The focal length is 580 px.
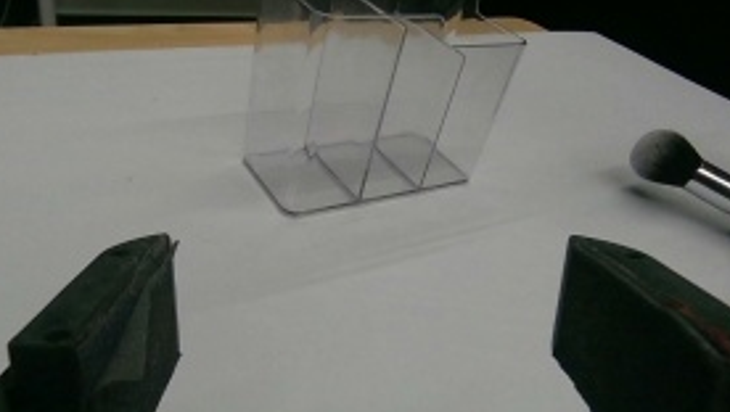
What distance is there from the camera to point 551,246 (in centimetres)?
32.1

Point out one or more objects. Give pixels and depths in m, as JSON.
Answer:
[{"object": "organizer", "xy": [374, 93], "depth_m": 0.268}, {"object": "brush", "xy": [678, 167], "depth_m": 0.369}]

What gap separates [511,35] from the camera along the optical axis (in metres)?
0.313

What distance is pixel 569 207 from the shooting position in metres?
0.362

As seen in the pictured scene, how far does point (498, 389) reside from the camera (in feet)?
0.750

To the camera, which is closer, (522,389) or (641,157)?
(522,389)

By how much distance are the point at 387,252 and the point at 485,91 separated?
100 millimetres

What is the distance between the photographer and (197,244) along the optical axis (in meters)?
0.255

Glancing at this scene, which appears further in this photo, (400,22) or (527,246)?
(527,246)

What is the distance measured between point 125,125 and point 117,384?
0.933ft

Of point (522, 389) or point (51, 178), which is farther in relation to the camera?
point (51, 178)

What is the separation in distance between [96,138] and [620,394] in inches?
11.60

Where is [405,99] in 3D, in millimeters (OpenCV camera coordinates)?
(19, -50, 280)

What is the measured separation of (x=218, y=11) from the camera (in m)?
1.749

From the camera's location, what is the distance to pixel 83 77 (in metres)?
0.359

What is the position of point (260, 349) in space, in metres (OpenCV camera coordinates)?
(-0.040, 0.056, 0.215)

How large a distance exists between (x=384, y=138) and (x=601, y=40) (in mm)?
490

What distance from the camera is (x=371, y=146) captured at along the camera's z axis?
0.288 meters
